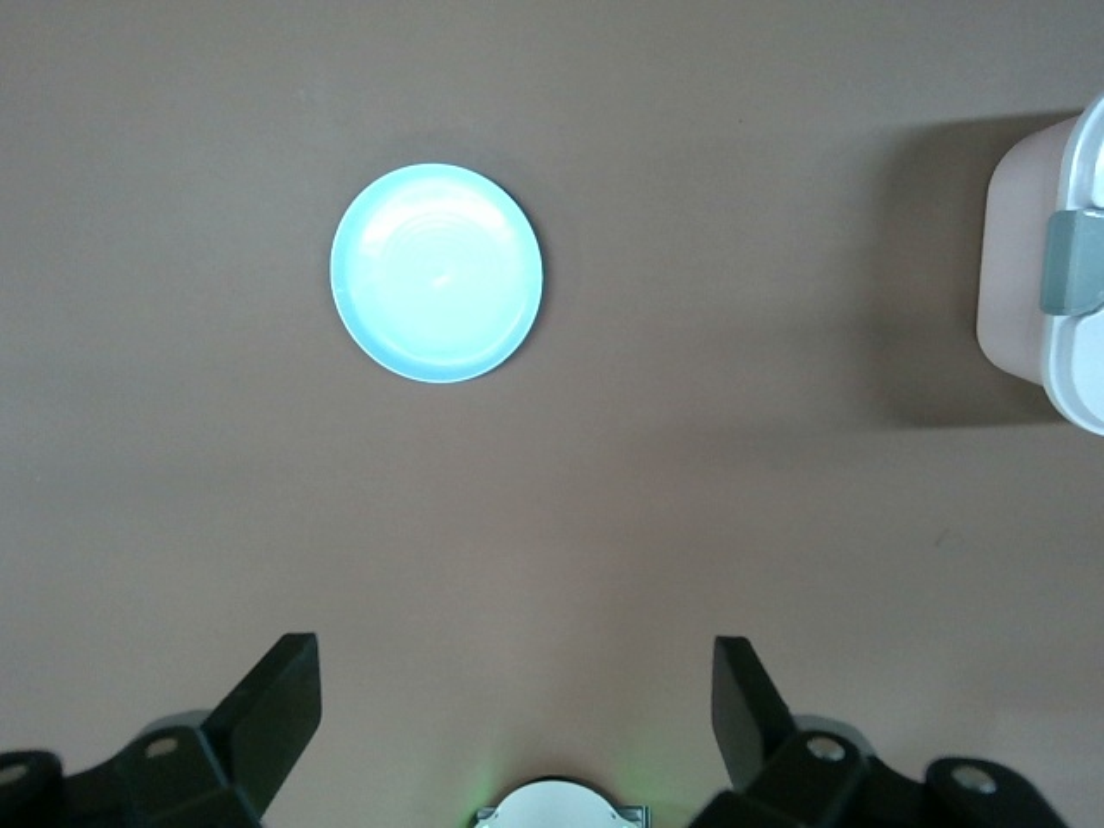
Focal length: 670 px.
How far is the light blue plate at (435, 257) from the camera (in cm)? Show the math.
Actual size ~ 18.4 cm
Opposite edges: (436, 164), (436, 382)
Apparent size = 382 - 164 = 218 px
Distance = focal length * actual size / apparent size = 670 * 18.4 / 218 = 56.6 cm
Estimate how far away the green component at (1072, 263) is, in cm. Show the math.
Actual size ~ 6.3 cm
Opposite edges: (1072, 211), (1072, 314)
Apparent size = 314 - 211 = 103 px
Distance = focal length * actual size / apparent size = 670 * 6.3 / 103 = 41.0 cm
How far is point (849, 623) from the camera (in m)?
0.649
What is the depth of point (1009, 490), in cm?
60.8
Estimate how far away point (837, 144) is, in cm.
54.6
